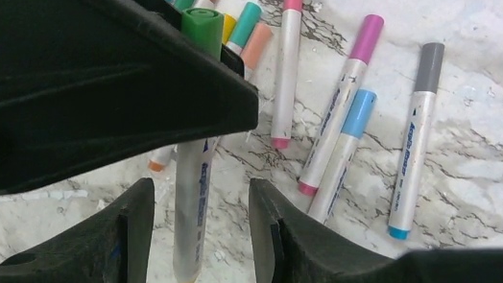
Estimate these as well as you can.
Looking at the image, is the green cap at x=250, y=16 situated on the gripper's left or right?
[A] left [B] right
B
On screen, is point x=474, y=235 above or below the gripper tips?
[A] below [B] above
A
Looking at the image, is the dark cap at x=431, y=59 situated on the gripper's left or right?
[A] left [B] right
B
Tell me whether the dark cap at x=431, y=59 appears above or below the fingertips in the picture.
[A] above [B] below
A
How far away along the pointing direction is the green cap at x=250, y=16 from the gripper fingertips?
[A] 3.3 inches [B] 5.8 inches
B
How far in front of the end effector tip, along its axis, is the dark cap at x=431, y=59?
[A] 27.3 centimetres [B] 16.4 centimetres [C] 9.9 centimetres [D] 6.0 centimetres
C
